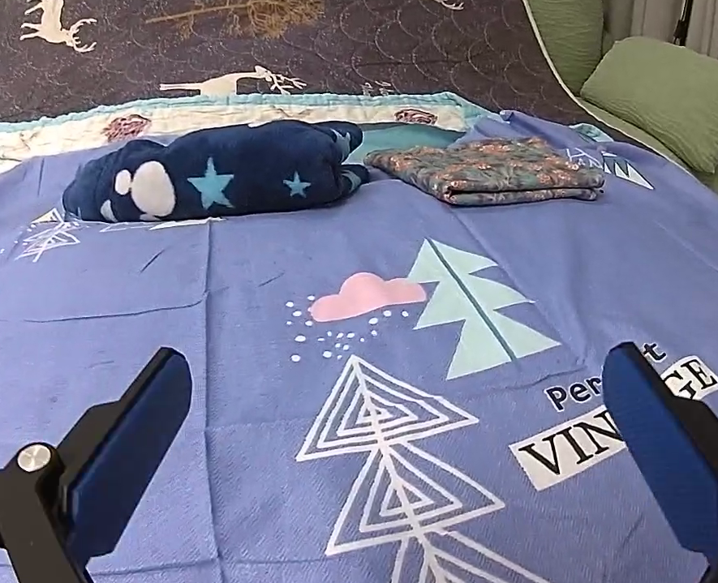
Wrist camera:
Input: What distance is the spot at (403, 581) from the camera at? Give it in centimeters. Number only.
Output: 20.6
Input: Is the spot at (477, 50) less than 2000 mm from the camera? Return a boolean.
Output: true
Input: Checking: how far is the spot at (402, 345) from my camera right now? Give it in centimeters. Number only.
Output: 34.1
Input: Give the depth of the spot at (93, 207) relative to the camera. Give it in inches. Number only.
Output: 21.5
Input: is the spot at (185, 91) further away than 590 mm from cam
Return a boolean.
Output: true
